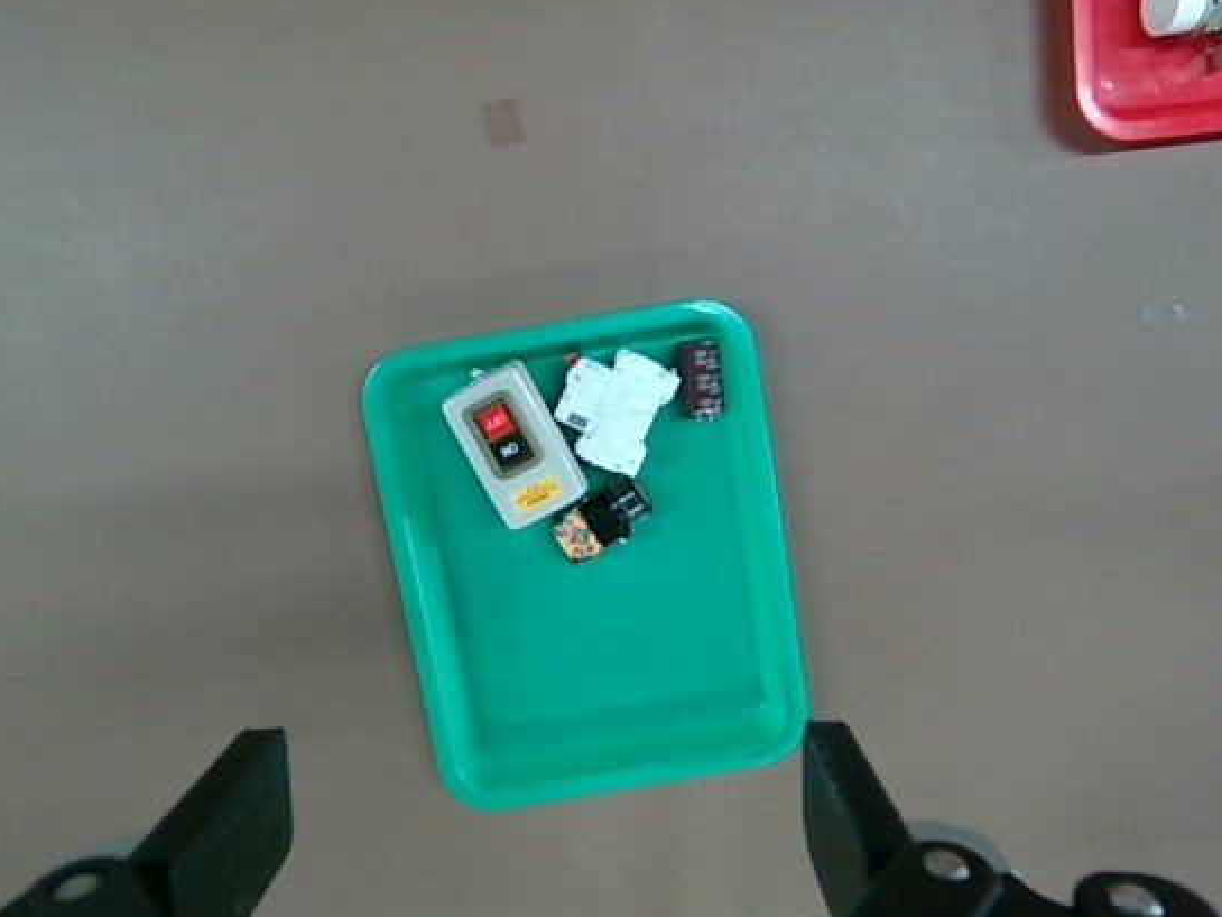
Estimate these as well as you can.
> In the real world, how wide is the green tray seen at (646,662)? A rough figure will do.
27 cm.
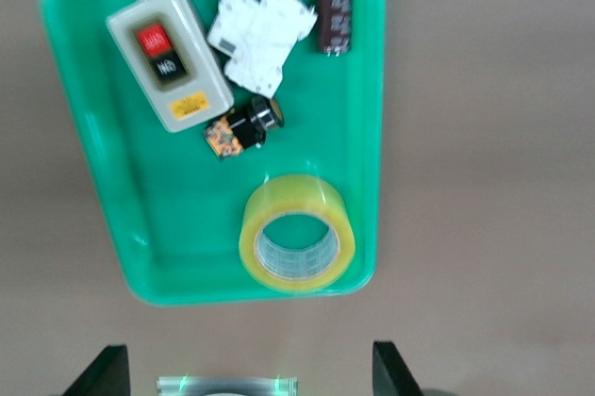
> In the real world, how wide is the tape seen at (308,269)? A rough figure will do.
10 cm.
